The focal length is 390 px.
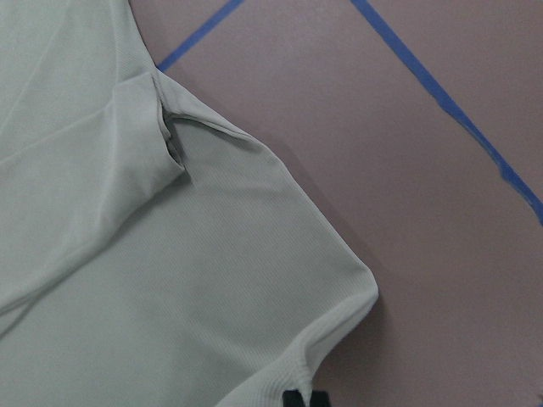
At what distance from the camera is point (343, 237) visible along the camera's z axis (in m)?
0.311

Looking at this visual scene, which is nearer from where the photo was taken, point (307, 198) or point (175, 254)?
point (307, 198)

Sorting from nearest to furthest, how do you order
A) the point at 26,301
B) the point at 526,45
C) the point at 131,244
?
the point at 526,45
the point at 131,244
the point at 26,301

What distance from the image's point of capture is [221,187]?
0.342m

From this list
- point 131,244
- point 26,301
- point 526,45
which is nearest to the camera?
point 526,45

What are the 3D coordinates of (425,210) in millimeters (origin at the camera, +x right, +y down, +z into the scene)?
(116, 6, 297)

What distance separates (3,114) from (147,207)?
20.5cm

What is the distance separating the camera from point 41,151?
39.6 centimetres

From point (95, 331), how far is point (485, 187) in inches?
13.90

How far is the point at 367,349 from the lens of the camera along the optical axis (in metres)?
0.299

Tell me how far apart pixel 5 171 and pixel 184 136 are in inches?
8.09

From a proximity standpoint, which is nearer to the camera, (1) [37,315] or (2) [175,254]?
(2) [175,254]

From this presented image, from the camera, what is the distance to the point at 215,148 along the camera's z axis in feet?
1.138

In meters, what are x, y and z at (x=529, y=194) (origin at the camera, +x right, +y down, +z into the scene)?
(0.183, -0.005, 0.280)

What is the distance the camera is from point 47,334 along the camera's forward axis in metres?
0.375

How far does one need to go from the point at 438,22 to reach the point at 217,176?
0.218 meters

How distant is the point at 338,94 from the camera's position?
324 millimetres

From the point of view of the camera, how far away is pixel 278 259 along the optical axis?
1.058 ft

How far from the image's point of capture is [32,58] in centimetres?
41.2

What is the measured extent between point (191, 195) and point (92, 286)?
12.9cm

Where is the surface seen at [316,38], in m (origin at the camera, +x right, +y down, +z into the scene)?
(0.038, -0.139, 0.334)

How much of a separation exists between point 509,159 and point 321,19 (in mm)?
188

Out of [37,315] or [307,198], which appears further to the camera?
[37,315]
